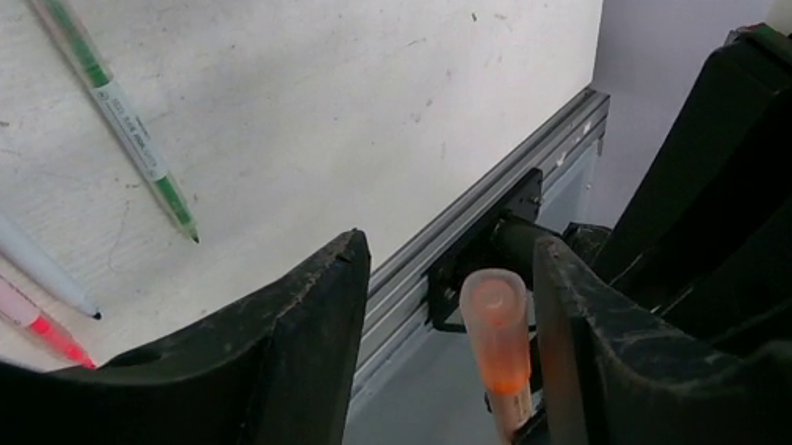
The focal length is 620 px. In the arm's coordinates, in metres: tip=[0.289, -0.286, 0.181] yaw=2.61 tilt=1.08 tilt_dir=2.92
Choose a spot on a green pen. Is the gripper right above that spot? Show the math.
Green pen: pixel (60, 19)
Going straight down, the gripper lands at: (54, 93)
Error right in the picture ≈ 0.009 m
Error up in the picture ≈ 0.025 m
Picture right, in the arm's axes = (cos(yaw), sin(yaw)) = (cos(2.61), sin(2.61)) = (-0.862, 0.507)
Picture up, in the arm's axes = (-sin(yaw), cos(yaw)) = (-0.507, -0.862)
Move = error right × picture right + error up × picture up = 0.009 × (-0.862, 0.507) + 0.025 × (-0.507, -0.862) = (-0.020, -0.017) m
Goal = tip + move = (0.289, -0.286) + (-0.020, -0.017) = (0.269, -0.303) m
Length of the move = √((-0.020)² + (-0.017)²) = 0.026 m
Lined up (within 0.02 m)? 0.026 ≥ 0.02, so no
